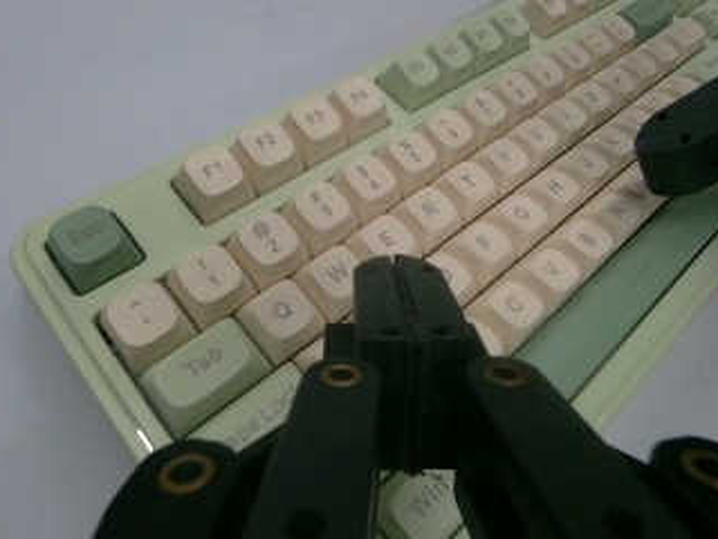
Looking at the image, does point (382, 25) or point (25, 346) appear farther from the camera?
point (382, 25)

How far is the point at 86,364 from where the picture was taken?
11.6 cm

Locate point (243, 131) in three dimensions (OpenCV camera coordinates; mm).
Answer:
(-35, -42, 146)

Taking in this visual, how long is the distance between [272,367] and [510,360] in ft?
0.221

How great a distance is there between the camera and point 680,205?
172mm

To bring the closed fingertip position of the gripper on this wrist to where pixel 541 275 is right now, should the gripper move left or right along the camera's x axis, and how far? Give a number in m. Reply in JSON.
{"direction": "right", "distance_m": 0.048}

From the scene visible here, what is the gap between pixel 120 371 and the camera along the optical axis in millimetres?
116

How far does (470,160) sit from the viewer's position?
0.553 ft

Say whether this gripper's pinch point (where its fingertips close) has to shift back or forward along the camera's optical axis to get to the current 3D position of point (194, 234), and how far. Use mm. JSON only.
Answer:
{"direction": "forward", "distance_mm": 24}

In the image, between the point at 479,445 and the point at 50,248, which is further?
the point at 50,248

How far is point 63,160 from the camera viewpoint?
18.1 cm

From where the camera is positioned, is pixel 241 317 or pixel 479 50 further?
pixel 479 50

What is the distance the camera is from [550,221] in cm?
16.0

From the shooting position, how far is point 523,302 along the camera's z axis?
0.458 ft

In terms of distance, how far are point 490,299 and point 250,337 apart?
0.067 metres

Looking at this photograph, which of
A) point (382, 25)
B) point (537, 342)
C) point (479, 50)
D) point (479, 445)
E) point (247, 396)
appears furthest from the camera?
point (382, 25)

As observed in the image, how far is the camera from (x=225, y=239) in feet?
0.456

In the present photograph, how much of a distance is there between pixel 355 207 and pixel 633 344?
0.091 m

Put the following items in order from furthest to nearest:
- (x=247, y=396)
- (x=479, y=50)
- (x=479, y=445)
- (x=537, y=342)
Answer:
1. (x=479, y=50)
2. (x=537, y=342)
3. (x=247, y=396)
4. (x=479, y=445)

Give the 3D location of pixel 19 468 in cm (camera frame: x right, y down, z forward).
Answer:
(-9.0, 5.3, 12.5)

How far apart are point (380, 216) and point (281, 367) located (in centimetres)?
5.6

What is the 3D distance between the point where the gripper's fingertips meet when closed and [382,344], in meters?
0.038

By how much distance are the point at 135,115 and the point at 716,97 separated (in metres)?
0.204

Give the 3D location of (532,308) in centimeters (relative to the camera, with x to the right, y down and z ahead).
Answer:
(4.9, 1.1, 13.9)

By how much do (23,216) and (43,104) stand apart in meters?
0.059

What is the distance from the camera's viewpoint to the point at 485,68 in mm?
195

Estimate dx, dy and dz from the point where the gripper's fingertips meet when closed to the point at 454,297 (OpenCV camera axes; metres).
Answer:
(0.011, -0.003, -0.028)
